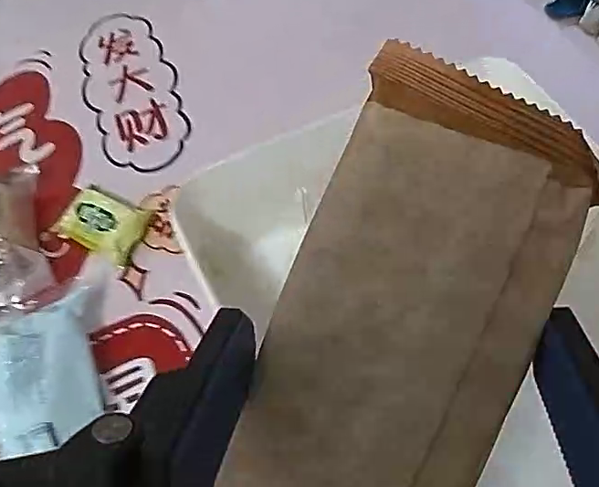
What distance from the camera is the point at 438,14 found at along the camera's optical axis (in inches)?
19.52

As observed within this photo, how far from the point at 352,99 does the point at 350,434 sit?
1.229ft

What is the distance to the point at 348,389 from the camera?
0.101 metres

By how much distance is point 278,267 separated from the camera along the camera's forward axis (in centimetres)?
36.1

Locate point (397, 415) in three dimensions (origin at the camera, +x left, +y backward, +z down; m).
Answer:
(-0.017, -0.099, 0.032)

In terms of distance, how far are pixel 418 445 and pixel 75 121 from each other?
1.399ft

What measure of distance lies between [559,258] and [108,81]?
1.490 feet

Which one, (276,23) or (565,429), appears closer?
(565,429)

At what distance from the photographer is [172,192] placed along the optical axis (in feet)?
1.314

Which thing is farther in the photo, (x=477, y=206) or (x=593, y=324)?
(x=593, y=324)

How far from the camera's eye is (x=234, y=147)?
419mm

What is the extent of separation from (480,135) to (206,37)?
0.443m

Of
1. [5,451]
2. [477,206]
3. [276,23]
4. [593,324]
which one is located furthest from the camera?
[276,23]

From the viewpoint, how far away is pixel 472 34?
0.478 metres

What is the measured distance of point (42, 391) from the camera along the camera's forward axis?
0.290m

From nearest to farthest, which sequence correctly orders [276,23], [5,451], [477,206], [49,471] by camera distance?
[49,471] < [477,206] < [5,451] < [276,23]

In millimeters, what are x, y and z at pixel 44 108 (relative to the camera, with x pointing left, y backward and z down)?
(230, -453, -112)

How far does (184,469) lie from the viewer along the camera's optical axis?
7.6 cm

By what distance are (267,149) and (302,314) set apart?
0.214 m

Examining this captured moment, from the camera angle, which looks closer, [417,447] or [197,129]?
[417,447]

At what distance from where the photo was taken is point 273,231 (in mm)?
367

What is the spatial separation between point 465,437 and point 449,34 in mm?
458

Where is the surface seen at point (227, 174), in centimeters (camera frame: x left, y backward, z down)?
(4.0, -30.9, -3.7)
